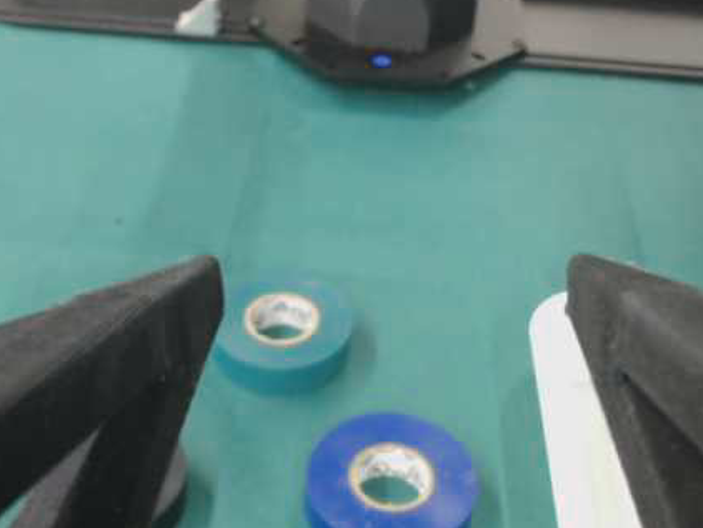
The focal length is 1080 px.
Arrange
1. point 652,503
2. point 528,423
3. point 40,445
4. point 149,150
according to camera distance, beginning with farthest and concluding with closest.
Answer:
point 149,150 > point 528,423 > point 652,503 > point 40,445

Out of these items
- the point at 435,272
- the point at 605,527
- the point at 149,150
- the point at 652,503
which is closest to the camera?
the point at 652,503

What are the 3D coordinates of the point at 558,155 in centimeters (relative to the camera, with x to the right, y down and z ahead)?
(13.3, -7.0, 68.7)

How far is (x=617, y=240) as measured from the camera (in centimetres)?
62.0

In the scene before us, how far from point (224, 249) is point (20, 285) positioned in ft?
0.347

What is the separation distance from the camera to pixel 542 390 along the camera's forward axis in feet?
1.538

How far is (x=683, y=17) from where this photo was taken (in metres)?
0.846

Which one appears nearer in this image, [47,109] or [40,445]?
[40,445]

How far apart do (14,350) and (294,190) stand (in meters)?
0.529

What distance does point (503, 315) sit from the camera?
0.563m

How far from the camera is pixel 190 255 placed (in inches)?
23.02

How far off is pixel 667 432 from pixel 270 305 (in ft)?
1.354

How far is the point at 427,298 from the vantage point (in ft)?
1.870

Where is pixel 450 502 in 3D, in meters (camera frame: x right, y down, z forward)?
(0.041, 0.098, 0.445)

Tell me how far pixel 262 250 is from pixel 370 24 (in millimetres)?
210

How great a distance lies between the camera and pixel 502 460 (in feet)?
1.598

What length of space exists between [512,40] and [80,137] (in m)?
0.303

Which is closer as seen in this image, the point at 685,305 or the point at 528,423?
the point at 685,305

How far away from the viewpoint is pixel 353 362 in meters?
0.530

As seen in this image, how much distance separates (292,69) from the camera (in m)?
0.747

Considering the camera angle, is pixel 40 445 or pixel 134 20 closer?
pixel 40 445

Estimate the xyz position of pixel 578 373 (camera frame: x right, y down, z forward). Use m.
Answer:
(0.111, 0.054, 0.524)

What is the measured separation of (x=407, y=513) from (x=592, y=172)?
31.2 centimetres
